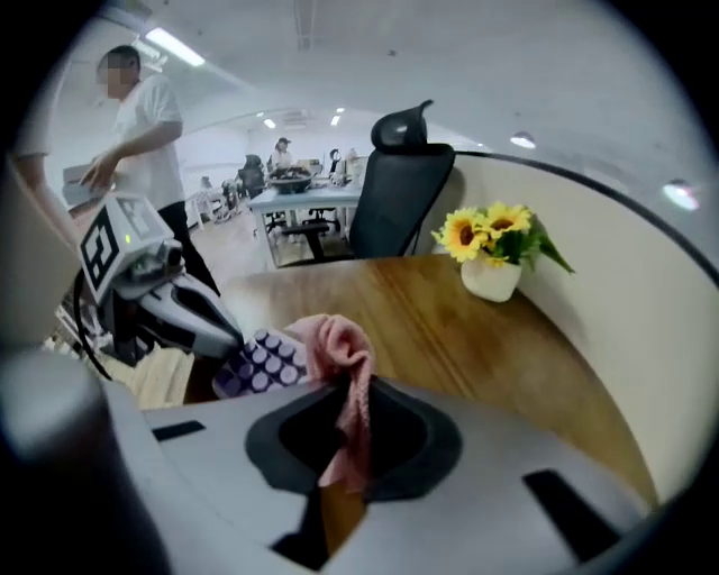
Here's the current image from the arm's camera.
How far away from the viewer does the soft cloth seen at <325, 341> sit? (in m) Its depth is about 0.102 metres.
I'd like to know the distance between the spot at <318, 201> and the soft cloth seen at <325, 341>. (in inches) Straight line: 40.9 inches.
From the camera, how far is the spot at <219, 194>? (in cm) Roughly 305.2 centimetres.
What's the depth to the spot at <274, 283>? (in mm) Approximately 293 millimetres.
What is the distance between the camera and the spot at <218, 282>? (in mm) Around 1576 millimetres.
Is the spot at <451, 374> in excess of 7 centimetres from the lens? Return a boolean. true
